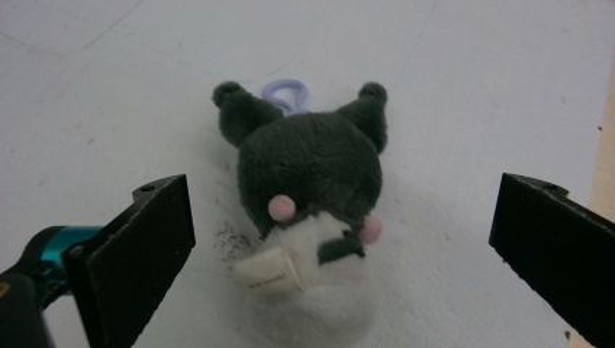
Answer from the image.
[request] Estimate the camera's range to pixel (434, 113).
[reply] That's 193 millimetres.
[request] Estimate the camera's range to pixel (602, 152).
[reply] That's 177 millimetres.
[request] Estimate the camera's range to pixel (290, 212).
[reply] That's 114 millimetres.
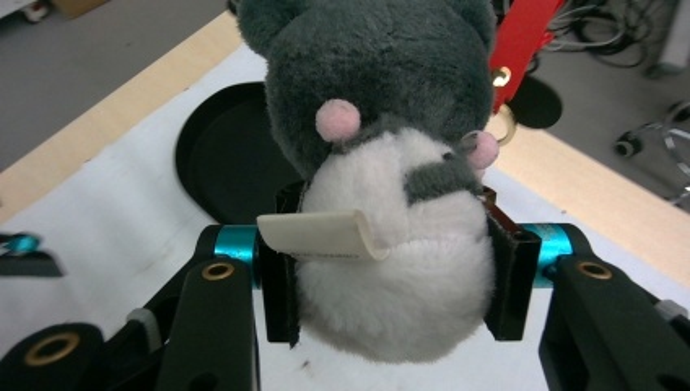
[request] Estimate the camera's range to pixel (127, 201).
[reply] That's 344 millimetres.
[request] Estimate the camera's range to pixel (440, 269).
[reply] That's 67 millimetres.
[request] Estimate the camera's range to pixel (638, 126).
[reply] That's 1086 millimetres.
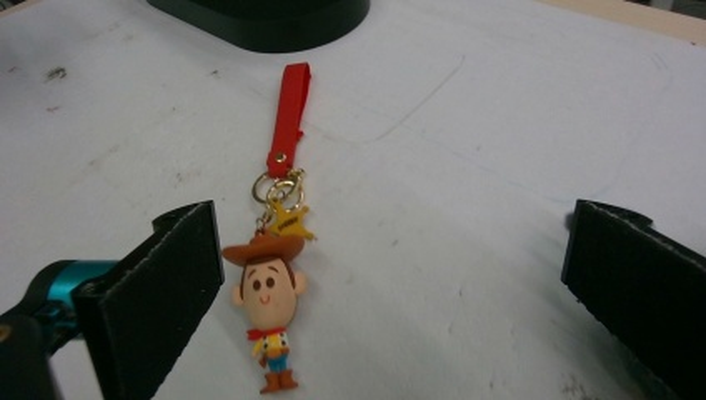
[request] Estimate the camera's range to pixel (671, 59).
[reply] That's 266 millimetres.
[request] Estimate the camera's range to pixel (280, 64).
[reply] That's 307 millimetres.
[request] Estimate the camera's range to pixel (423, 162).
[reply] That's 229 millimetres.
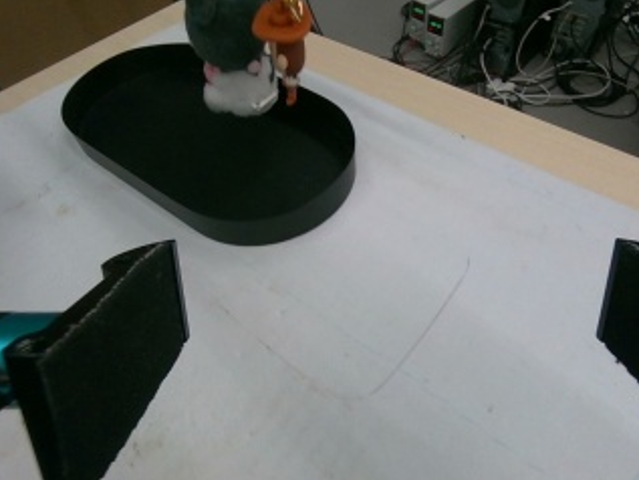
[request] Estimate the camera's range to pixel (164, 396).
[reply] That's 264 millimetres.
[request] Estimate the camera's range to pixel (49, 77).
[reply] That's 530 millimetres.
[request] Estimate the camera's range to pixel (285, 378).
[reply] That's 262 millimetres.
